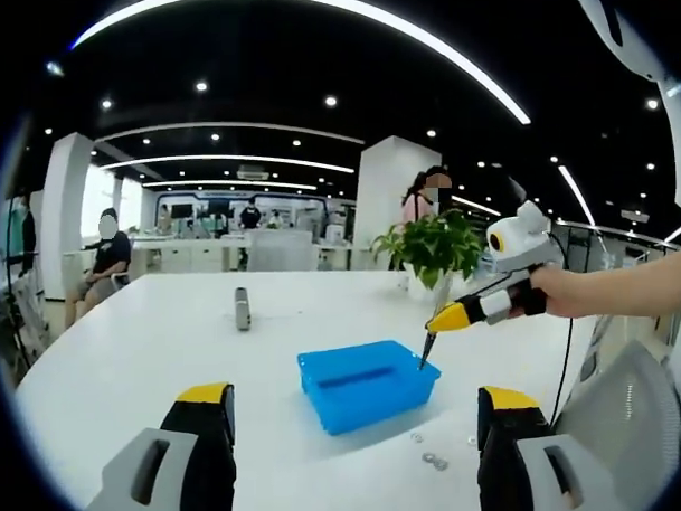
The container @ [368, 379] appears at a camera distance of 32.8 cm.
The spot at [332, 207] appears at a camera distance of 506.5 cm.
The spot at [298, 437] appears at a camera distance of 20.5 cm.
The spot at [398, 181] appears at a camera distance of 296.9 cm.
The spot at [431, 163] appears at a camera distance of 309.6 cm.
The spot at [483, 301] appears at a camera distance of 21.3 cm.
